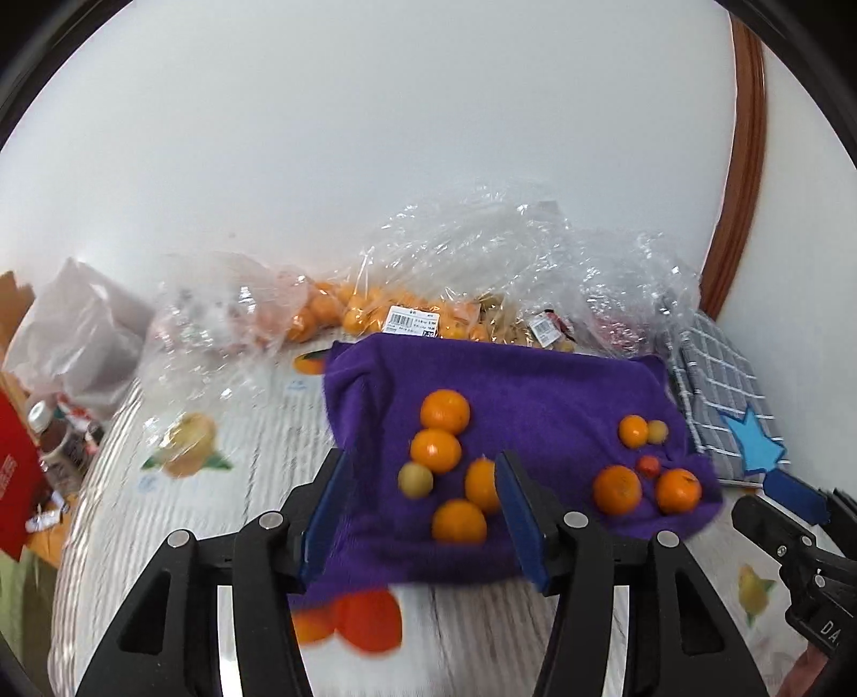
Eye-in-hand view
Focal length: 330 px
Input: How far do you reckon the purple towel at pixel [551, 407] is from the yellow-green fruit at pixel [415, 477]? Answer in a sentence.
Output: I get 17.0cm.
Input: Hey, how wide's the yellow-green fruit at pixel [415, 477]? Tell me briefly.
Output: About 2.4cm, judging by the image.
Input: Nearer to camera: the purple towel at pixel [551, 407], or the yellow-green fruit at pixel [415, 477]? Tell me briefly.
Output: Looks like the yellow-green fruit.
